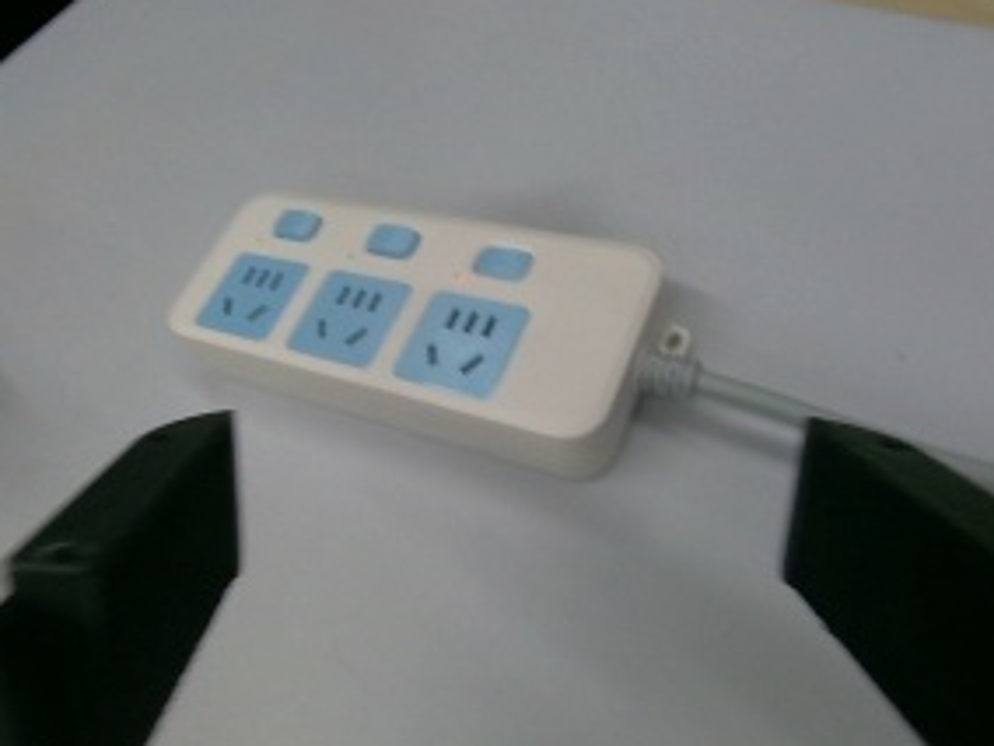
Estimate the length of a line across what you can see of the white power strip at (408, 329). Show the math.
True size ≈ 7.4 cm
Edges: (387, 422), (436, 214)
Apparent size = √((436 − 387)² + (422 − 214)²) = 214 px
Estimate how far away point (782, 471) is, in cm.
21.3
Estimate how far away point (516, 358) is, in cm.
22.3
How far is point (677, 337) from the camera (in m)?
0.24
